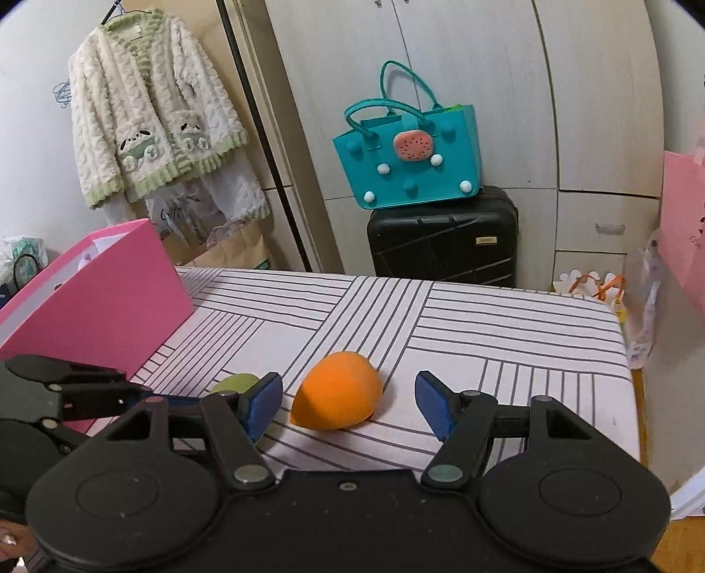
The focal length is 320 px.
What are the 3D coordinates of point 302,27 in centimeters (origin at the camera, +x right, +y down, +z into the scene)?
(-12.4, -76.4, 65.3)

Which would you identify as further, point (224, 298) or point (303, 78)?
point (303, 78)

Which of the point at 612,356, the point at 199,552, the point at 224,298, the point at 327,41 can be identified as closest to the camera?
the point at 199,552

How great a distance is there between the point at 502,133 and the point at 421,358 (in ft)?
2.465

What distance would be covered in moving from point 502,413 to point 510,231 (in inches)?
26.01

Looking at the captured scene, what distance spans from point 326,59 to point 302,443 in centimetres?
91.1

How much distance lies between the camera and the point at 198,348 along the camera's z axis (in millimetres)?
268

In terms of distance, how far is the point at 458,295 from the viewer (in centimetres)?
24.5

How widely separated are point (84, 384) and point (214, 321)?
16.7cm

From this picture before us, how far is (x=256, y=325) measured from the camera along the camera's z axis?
276mm

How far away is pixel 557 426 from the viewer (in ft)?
0.233

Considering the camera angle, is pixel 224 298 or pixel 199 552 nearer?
pixel 199 552

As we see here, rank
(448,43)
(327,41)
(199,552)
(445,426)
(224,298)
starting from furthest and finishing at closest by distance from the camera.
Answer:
(327,41) > (448,43) > (224,298) > (445,426) > (199,552)

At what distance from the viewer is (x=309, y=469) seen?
158 mm

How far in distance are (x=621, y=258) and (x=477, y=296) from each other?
2.879 feet

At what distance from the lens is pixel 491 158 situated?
73.6 centimetres

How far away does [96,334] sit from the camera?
0.720 ft

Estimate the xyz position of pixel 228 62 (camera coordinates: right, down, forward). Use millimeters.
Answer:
(-413, -843, 852)

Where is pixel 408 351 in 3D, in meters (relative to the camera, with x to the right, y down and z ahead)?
(0.040, 0.030, 0.213)

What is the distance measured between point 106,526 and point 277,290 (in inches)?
11.27

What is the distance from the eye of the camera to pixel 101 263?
0.219m

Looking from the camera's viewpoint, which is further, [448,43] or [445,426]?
[448,43]

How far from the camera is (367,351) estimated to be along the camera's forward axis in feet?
0.726
